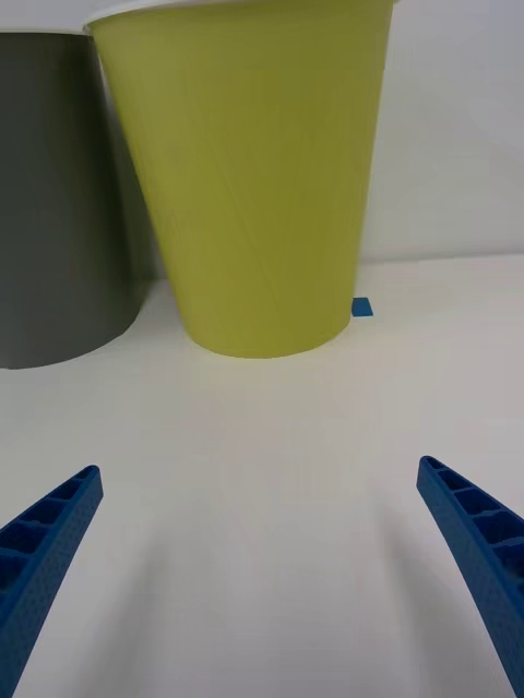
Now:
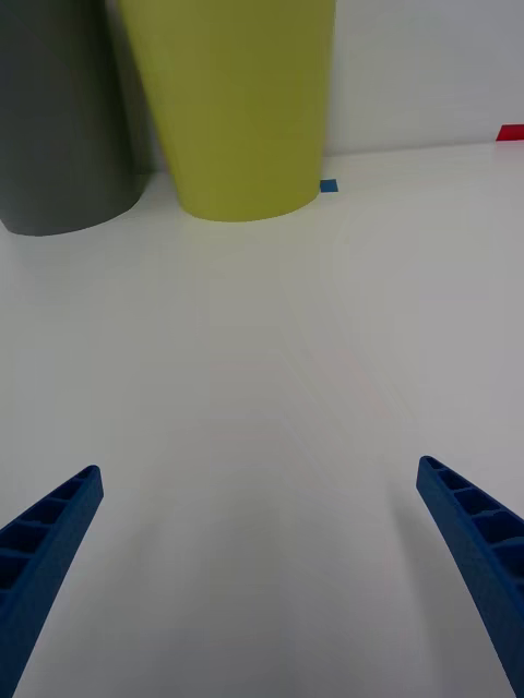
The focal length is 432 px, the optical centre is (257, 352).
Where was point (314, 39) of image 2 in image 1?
[353, 158]
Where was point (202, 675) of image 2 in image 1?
out of view
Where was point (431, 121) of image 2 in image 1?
[469, 229]
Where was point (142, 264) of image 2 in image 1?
[133, 424]
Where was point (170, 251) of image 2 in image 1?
[170, 403]
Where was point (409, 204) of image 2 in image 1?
[463, 337]
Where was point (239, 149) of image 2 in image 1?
[258, 280]
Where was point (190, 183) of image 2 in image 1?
[196, 313]
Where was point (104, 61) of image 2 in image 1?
[98, 176]
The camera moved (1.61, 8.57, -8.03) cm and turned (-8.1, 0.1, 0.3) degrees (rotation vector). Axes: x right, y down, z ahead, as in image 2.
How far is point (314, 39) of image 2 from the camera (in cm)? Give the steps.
Same point in image 1: (353, 158)
Lens distortion: too large to triangulate
Estimated depth ≈ 34.4 cm
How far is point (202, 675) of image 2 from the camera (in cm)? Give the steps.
Same point in image 1: out of view, so can't triangulate
Estimated depth ≈ 14.5 cm
